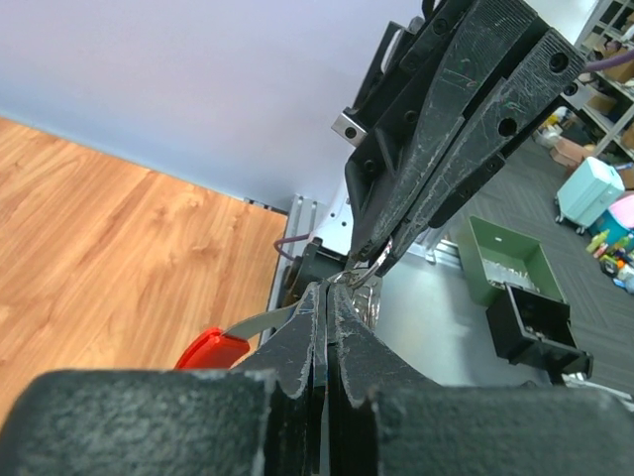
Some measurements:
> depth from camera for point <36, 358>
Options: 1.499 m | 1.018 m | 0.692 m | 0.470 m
0.470 m
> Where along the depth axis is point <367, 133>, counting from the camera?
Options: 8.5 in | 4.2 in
8.5 in
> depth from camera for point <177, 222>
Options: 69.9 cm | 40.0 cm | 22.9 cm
69.9 cm
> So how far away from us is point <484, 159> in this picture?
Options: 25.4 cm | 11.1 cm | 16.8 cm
16.8 cm
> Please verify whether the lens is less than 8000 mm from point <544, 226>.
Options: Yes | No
Yes
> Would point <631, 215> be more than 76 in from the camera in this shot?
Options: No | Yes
Yes
